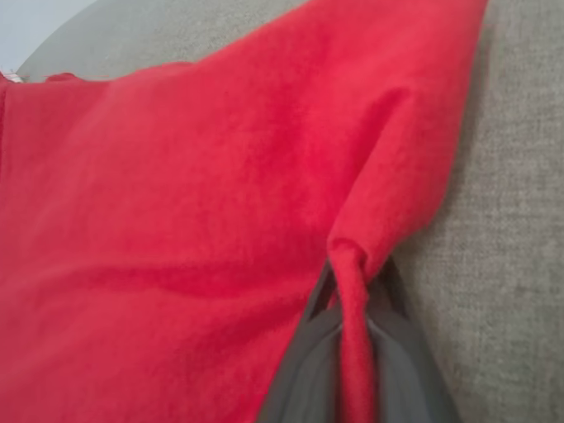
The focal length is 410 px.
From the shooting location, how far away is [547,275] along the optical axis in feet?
0.242

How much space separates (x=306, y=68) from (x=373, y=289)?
64 mm

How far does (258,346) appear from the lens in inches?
3.79

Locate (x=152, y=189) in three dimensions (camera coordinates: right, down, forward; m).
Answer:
(-0.036, -0.006, 0.126)

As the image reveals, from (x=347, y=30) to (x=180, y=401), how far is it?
99 millimetres

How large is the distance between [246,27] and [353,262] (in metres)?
0.151

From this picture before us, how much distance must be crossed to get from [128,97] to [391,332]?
0.121 m

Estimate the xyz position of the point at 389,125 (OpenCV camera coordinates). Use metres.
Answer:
(0.024, -0.020, 0.090)

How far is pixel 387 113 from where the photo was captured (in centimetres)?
9.3

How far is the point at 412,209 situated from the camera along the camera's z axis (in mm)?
86

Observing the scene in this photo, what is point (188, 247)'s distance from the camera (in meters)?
0.113

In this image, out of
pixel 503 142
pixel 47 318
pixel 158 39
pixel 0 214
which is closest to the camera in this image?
pixel 503 142

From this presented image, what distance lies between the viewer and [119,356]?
10.7 centimetres

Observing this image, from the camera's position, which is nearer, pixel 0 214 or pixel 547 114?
pixel 547 114

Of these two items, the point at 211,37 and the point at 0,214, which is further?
the point at 211,37

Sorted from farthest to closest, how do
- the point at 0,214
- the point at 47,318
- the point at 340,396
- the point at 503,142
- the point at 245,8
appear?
the point at 245,8
the point at 0,214
the point at 47,318
the point at 503,142
the point at 340,396

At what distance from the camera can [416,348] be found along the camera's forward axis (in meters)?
0.066

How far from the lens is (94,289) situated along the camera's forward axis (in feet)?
0.407

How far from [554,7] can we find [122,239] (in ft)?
0.453

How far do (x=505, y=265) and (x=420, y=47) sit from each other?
5.5cm

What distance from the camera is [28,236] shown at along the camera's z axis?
0.156 metres

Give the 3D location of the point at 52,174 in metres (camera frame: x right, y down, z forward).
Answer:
(-0.081, -0.013, 0.165)

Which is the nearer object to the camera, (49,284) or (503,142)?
(503,142)
